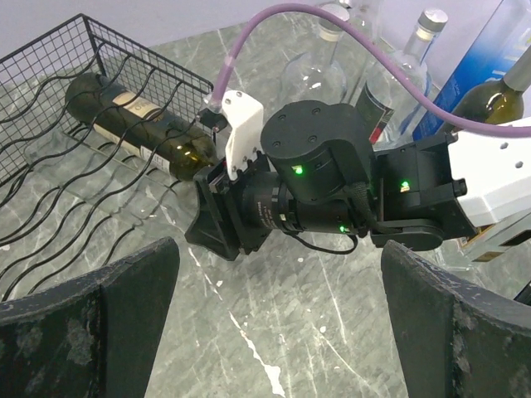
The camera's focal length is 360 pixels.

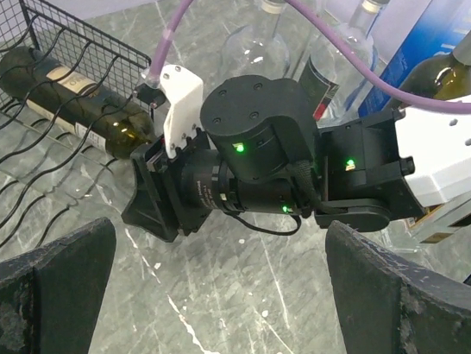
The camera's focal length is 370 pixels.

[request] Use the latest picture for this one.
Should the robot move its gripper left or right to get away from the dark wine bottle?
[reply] right
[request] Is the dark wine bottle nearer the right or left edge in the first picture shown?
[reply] left
